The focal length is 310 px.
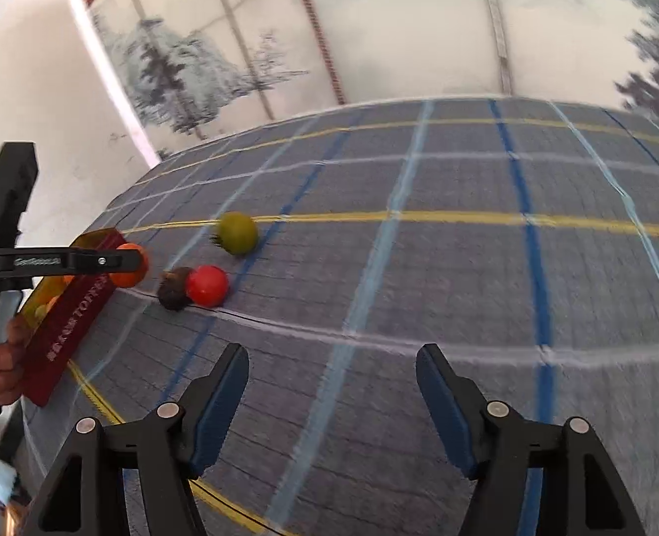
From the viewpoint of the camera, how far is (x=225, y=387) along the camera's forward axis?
8.5 cm

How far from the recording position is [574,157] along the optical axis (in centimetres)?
22.0

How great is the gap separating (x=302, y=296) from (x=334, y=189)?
132 mm

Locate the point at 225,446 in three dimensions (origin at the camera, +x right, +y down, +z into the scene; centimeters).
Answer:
(-5.5, 9.3, 13.5)

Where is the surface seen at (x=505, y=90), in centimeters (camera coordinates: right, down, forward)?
(46.0, -46.7, 60.6)

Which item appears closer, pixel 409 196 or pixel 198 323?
pixel 198 323

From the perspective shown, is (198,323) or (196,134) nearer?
(198,323)

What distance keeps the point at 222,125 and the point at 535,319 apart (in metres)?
1.54

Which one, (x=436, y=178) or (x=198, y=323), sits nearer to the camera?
(x=198, y=323)

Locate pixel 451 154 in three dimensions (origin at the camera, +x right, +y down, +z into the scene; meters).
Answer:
(0.123, -0.114, 0.277)

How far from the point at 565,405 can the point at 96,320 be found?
0.40 meters

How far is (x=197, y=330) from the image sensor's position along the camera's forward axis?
204 mm

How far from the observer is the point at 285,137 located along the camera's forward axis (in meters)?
0.47

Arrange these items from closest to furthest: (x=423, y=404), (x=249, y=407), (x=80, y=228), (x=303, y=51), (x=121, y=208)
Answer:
(x=423, y=404) < (x=249, y=407) < (x=121, y=208) < (x=303, y=51) < (x=80, y=228)

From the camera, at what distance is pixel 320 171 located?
12.97 inches

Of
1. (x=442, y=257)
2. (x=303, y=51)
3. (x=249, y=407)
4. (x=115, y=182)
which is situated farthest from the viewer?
(x=115, y=182)

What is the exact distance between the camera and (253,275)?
0.23 m

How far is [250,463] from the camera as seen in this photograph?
0.12 m

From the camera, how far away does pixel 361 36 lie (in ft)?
2.18

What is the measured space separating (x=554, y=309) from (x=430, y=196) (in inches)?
5.37

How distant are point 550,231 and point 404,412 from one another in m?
0.15

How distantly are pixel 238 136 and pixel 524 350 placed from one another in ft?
2.14

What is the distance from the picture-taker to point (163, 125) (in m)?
1.46
